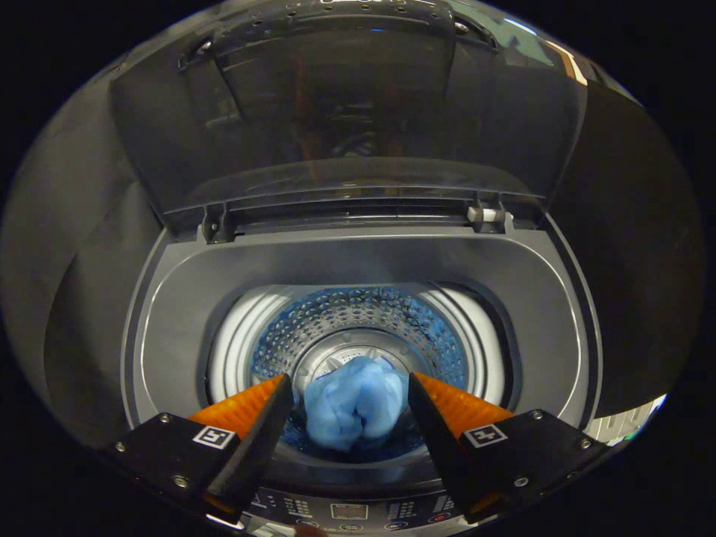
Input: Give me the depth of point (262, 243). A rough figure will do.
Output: Approx. 0.18 m
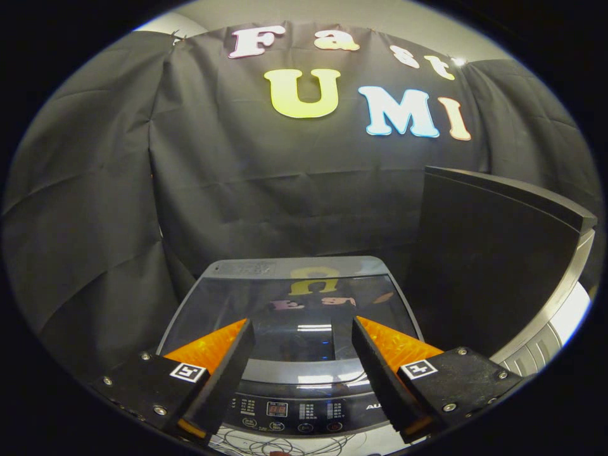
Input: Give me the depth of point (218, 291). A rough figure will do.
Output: Approx. 0.34 m
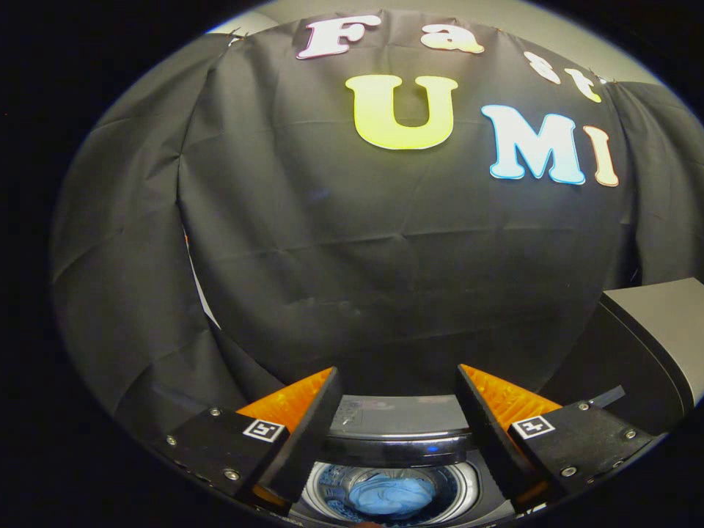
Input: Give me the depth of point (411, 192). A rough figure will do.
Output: Approx. 0.60 m
